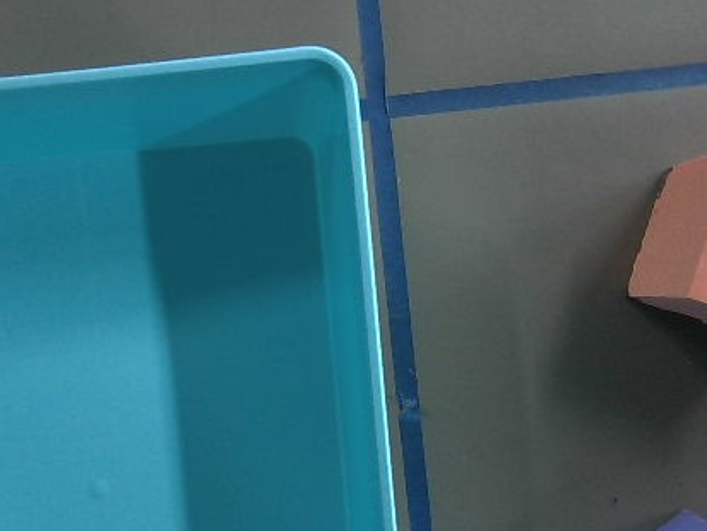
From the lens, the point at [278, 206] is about 0.358 m away.
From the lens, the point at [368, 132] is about 0.365 m away.
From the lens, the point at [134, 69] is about 0.250 m away.
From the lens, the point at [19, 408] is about 0.346 m away.
